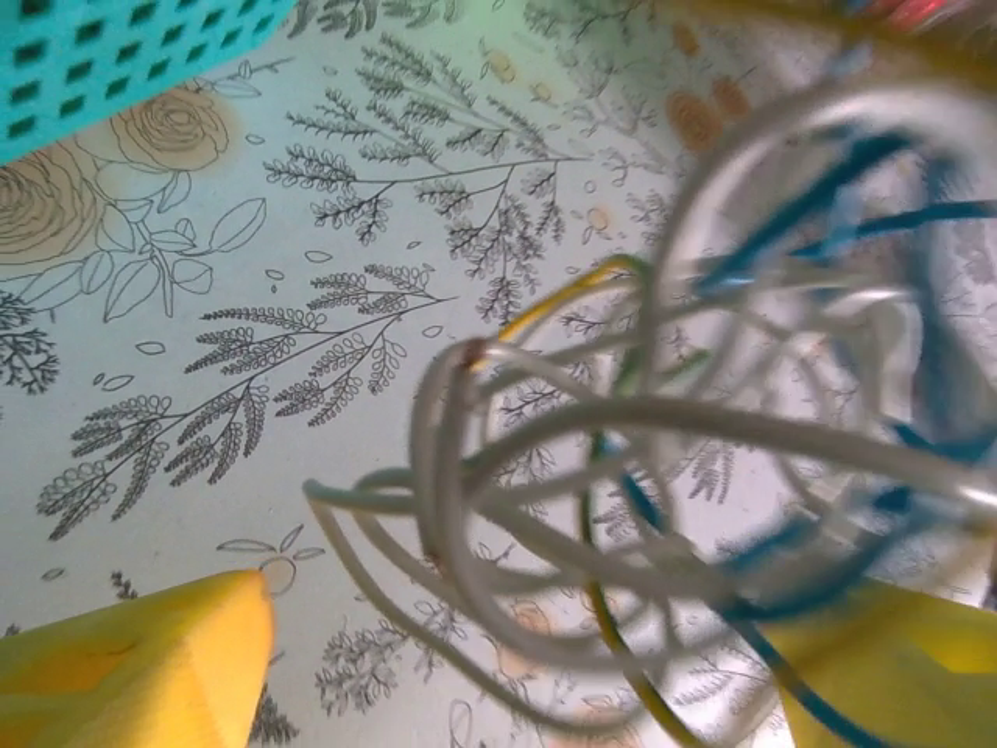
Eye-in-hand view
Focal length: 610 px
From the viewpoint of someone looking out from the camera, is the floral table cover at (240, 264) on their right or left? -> Left.
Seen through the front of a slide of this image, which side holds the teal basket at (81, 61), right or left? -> Left.
